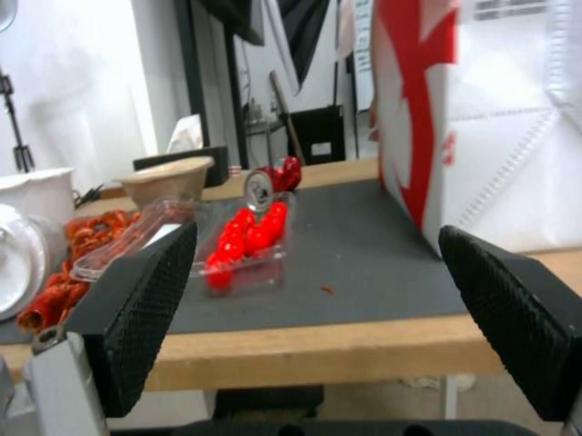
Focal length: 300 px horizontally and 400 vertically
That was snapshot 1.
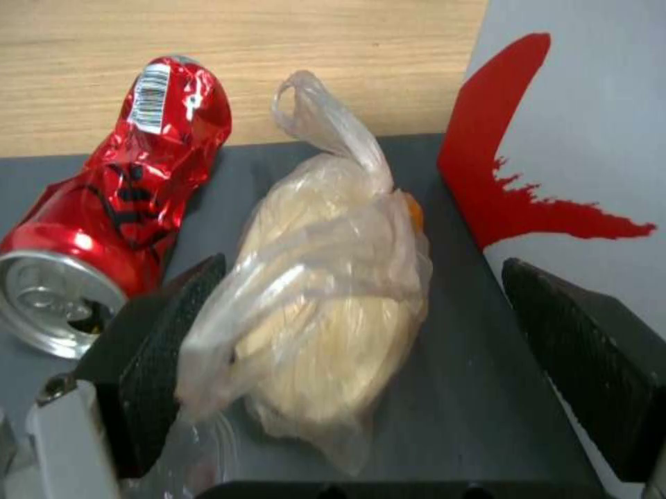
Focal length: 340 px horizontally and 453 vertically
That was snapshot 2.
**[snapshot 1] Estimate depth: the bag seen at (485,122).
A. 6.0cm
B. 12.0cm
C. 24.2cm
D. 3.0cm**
C.

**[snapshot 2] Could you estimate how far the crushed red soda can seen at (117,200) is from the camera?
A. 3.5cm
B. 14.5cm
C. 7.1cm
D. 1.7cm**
B.

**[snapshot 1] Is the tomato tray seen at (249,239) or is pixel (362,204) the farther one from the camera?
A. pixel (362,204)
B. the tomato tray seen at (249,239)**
A.

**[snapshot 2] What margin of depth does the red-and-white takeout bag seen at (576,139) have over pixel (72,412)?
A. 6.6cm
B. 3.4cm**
A.

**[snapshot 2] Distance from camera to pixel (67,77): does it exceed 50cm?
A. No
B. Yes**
A.

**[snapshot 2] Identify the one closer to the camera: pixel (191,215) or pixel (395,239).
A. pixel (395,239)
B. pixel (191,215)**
A.

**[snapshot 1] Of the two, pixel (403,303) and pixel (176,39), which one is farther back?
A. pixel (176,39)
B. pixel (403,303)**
A.

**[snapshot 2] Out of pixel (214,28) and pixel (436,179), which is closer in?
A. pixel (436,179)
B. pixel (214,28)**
A.

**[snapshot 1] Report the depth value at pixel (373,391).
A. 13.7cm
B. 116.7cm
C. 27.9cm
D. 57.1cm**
B.

